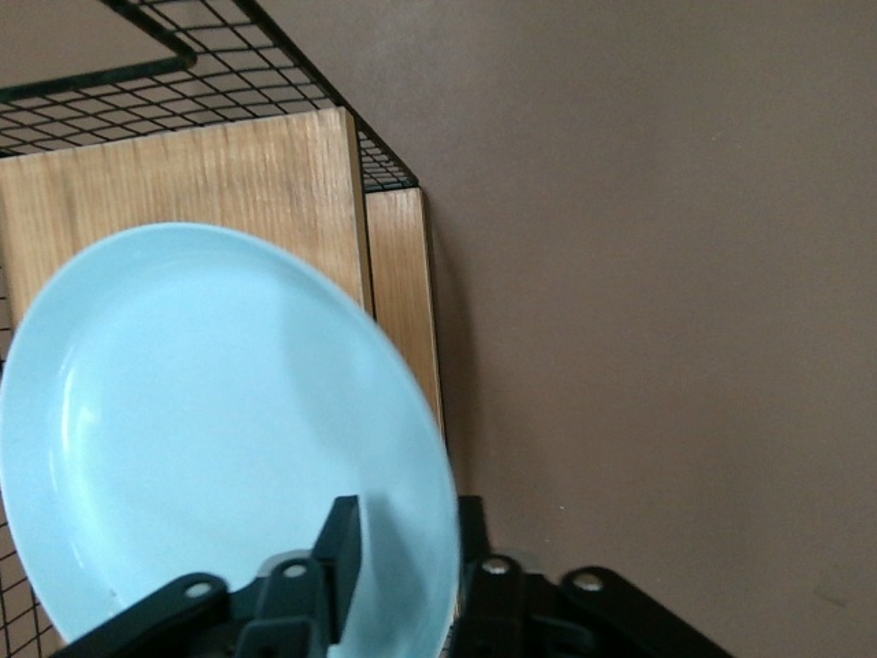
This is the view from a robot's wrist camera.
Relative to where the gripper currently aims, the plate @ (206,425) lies 0.072 m left and 0.024 m up.
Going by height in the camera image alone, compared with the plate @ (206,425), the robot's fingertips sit lower.
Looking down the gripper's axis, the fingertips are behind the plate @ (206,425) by 0.025 m.
